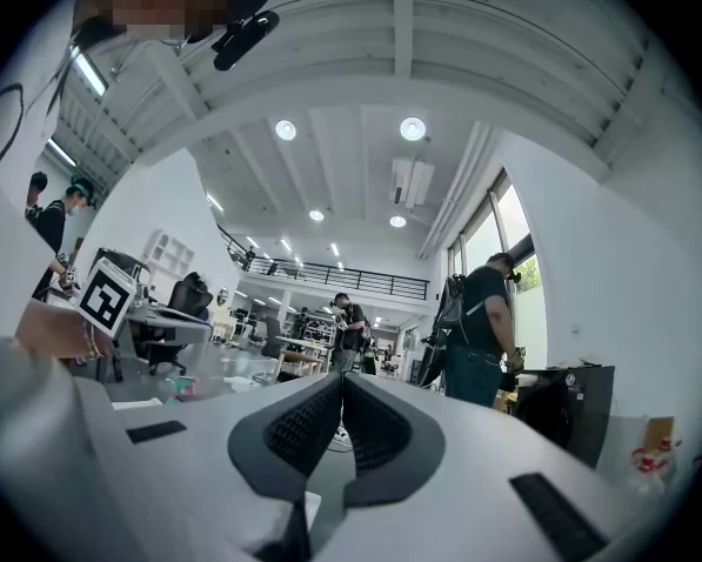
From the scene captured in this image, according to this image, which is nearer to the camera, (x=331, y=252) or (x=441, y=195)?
(x=441, y=195)

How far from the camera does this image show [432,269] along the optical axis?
676.0cm

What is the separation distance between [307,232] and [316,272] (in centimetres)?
181.4

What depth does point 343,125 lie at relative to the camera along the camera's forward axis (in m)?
3.902

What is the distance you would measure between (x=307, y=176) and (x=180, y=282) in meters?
5.661

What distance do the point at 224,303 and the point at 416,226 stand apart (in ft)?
23.829

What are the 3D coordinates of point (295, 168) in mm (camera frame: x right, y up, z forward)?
(-1875, 3866, 5295)

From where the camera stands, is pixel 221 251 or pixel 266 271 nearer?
pixel 221 251

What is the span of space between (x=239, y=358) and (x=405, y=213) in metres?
6.782

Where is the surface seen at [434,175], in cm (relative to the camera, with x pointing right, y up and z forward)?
(255.5, 319.7, 464.0)

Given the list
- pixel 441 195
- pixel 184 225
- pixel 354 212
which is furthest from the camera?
pixel 354 212

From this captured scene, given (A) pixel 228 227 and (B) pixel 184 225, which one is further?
(A) pixel 228 227

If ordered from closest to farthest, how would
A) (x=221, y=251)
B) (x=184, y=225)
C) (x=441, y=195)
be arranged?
(x=184, y=225) → (x=221, y=251) → (x=441, y=195)

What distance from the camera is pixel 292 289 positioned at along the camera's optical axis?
6751mm

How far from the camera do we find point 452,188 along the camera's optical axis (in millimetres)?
3988

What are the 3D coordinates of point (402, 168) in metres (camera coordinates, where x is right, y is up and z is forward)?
(1.419, 3.045, 4.232)

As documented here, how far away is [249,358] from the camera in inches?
140.81

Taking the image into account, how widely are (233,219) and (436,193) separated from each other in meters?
8.864

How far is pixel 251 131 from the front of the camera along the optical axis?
3.963 metres

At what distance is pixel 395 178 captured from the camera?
454.8cm

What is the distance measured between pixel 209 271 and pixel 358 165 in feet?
17.445

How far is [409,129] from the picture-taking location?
309.6 cm

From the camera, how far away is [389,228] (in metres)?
7.285
